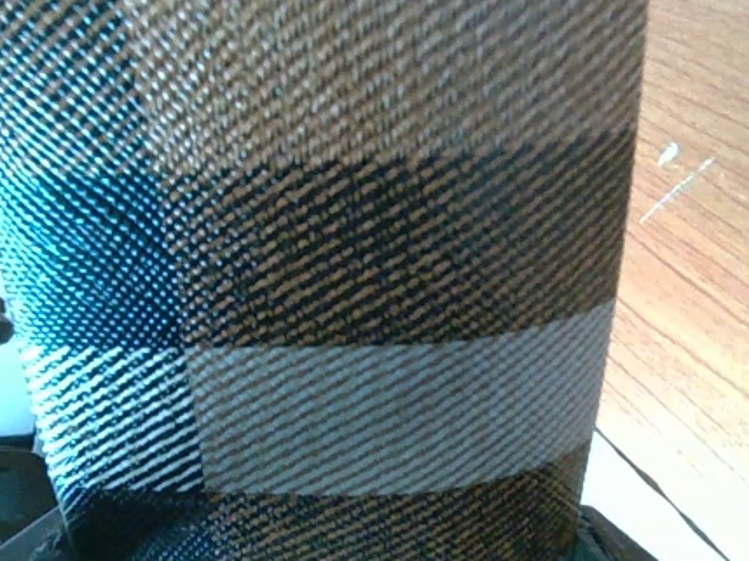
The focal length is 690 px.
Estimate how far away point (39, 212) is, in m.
0.060
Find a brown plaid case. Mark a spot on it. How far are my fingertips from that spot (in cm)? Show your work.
Where the fingertips would meet: pixel (333, 526), depth ≈ 9.6 cm
Brown plaid case: pixel (306, 126), depth ≈ 5.7 cm
Ahead = object depth - fingertip depth = 5.7 - 9.6 = -3.9 cm
Right of the fingertips ≈ -0.3 cm
Down from the fingertips ≈ -4.7 cm
Distance = sqrt(ahead^2 + right^2 + down^2) = sqrt((-3.9)^2 + (-0.3)^2 + (-4.7)^2) = 6.1 cm
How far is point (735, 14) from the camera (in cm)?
20.9
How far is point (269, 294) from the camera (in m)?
0.061
